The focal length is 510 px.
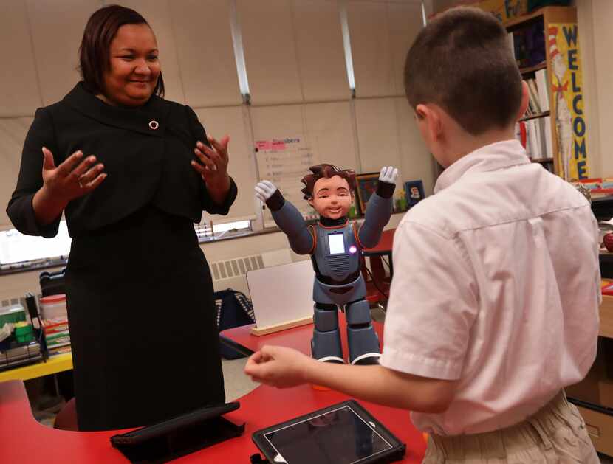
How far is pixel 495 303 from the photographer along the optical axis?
63cm

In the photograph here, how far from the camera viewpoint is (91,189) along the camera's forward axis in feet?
3.58

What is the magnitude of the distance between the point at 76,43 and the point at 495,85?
4.19m

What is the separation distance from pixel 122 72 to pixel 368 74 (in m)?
4.42

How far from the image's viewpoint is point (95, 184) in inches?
42.8

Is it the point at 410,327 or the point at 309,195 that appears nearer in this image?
the point at 410,327

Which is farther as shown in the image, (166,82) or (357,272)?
(166,82)

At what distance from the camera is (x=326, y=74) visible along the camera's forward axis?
16.6 ft

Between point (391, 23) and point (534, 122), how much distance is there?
6.53 feet

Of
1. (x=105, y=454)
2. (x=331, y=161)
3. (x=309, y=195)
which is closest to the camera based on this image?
(x=105, y=454)

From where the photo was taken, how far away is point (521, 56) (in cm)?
429

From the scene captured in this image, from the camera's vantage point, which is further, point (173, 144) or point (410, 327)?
point (173, 144)

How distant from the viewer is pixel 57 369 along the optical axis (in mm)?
2637

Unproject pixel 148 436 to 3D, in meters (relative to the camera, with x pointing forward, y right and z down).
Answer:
(0.94, -0.29, 0.37)

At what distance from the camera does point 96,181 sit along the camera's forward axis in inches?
42.8

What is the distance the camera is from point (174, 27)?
4.34 m

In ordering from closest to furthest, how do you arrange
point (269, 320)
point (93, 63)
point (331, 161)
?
point (93, 63) < point (269, 320) < point (331, 161)

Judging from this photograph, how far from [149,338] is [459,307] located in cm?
83

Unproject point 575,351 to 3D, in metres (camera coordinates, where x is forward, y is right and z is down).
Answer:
(0.73, 0.39, 0.17)

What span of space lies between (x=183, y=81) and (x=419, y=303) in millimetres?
4234

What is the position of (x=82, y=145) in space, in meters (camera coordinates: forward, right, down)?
(1.18, -0.52, -0.20)

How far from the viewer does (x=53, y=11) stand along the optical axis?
3949 mm

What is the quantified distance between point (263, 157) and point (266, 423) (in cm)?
387
